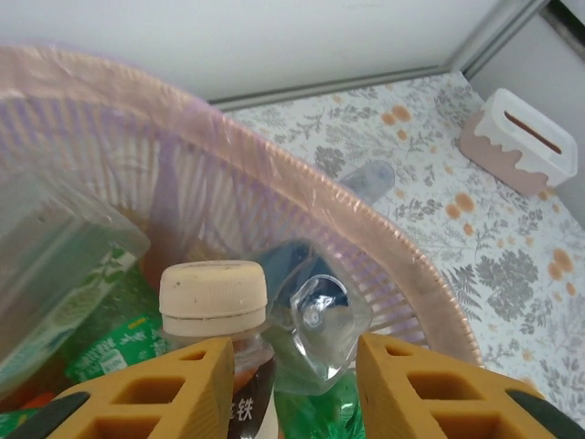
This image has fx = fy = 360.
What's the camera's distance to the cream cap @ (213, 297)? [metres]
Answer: Depth: 0.099 m.
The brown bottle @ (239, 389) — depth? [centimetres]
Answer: The brown bottle @ (239, 389) sits about 9.9 cm away.
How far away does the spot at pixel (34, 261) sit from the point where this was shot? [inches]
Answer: Depth: 5.6 in.
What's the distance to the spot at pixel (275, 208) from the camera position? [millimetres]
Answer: Maybe 164 mm.
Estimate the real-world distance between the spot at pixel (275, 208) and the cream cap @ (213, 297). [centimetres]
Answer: ~7.2 cm
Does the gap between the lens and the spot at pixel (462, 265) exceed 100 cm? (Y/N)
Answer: N
